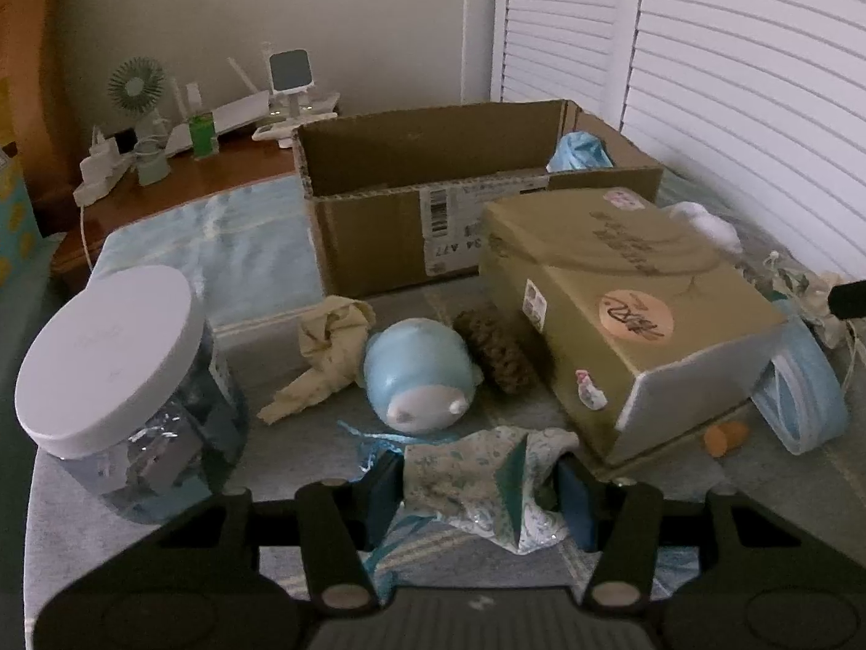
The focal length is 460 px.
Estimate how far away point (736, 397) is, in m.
0.20
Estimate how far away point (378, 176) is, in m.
0.33
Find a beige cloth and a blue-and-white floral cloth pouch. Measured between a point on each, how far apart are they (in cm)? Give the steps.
Beige cloth: pixel (333, 332), depth: about 20.0 cm
Blue-and-white floral cloth pouch: pixel (487, 484), depth: about 13.6 cm
Gap across the image: about 8.5 cm
Depth gap = 20.0 - 13.6 = 6.4 cm
Straight-line distance = sqrt(gap across the image^2 + depth gap^2) = sqrt(8.5^2 + 6.4^2) = 10.6 cm
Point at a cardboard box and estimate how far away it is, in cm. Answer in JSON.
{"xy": [644, 332], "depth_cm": 15.8}
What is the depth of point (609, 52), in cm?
46.7
